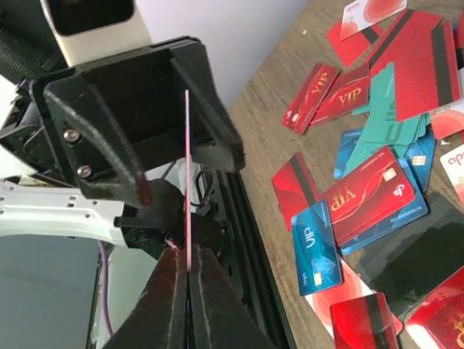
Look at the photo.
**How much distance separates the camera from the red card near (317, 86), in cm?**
approx. 46.0cm

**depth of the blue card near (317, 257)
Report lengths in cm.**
approx. 35.4cm

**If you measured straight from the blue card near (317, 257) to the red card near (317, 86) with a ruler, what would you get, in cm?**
approx. 21.4cm

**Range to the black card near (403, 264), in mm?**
approx. 279mm

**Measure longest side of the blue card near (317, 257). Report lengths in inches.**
approx. 3.3in

